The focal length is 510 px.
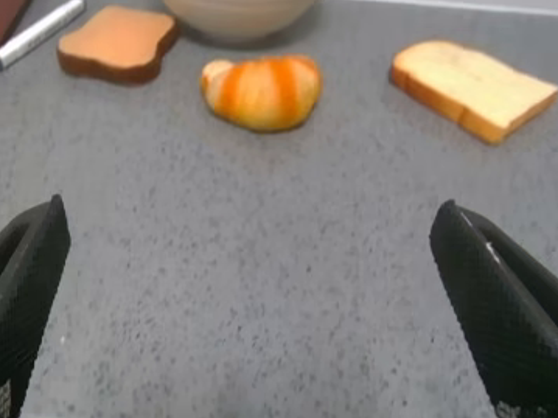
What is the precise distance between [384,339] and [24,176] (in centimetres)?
24.6

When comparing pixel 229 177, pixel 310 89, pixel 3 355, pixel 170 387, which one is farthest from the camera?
pixel 310 89

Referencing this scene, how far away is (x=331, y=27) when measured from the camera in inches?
19.81

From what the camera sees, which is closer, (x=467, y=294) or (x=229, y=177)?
(x=467, y=294)

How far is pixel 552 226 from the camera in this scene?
0.358m

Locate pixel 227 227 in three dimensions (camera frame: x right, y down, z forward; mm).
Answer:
(-33, 12, 313)

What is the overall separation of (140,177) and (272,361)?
0.153 meters

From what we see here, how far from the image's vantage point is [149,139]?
0.360 m

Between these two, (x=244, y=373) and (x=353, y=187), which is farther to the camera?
(x=353, y=187)

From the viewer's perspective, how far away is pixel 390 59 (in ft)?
1.562

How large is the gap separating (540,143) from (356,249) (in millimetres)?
199

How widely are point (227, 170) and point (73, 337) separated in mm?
155

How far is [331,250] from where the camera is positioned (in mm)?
312

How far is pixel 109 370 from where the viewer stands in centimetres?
23.7

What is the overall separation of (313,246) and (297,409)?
4.07 inches

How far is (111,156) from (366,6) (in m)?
0.326

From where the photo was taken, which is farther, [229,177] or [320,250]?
[229,177]

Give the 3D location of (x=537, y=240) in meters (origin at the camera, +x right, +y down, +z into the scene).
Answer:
(0.164, 0.021, 0.347)

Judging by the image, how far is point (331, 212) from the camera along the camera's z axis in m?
0.334

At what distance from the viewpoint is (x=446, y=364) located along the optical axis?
269 millimetres

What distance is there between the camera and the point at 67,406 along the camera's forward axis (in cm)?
22.1

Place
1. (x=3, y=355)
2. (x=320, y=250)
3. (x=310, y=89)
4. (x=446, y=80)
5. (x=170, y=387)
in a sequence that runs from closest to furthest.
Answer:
(x=3, y=355), (x=170, y=387), (x=320, y=250), (x=310, y=89), (x=446, y=80)

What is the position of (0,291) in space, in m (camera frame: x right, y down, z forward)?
(-0.050, 0.015, 0.084)
